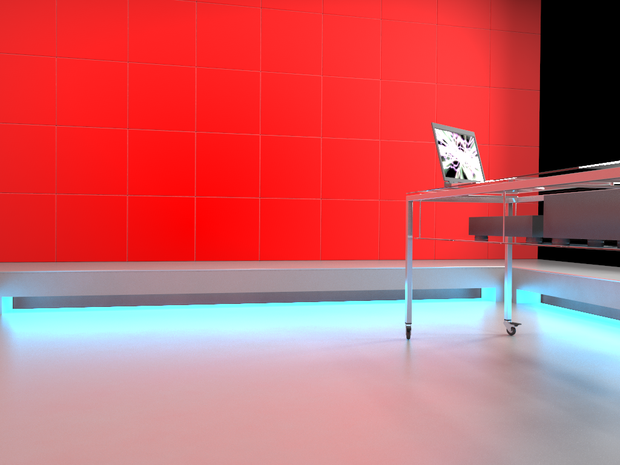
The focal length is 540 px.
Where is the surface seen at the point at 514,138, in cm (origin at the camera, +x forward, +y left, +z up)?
(473, -181, 82)

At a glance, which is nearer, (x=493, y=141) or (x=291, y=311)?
(x=291, y=311)

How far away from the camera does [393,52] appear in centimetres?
448

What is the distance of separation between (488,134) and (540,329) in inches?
92.6

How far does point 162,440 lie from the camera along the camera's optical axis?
132cm

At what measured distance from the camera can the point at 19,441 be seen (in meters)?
1.31

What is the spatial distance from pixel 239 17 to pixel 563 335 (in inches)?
127

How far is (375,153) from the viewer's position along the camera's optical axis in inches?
176

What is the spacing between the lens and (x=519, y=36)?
4726mm

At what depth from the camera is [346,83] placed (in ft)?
14.4

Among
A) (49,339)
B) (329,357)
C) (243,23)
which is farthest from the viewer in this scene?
(243,23)

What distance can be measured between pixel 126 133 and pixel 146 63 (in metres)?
0.56

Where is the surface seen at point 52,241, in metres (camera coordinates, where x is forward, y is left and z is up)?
(3.93, 1.88, -0.06)

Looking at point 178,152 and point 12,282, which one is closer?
point 12,282

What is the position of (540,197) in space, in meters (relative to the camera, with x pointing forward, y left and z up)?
(2.39, -1.03, 0.16)

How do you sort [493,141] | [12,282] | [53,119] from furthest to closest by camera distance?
1. [493,141]
2. [53,119]
3. [12,282]

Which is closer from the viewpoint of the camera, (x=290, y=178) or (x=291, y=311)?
(x=291, y=311)

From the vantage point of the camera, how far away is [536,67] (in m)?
4.77

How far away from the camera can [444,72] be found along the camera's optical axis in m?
4.58

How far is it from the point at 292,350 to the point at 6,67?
3.13m

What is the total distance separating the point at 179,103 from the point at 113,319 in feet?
6.07

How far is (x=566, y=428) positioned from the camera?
141cm

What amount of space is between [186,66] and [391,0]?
1.79 metres
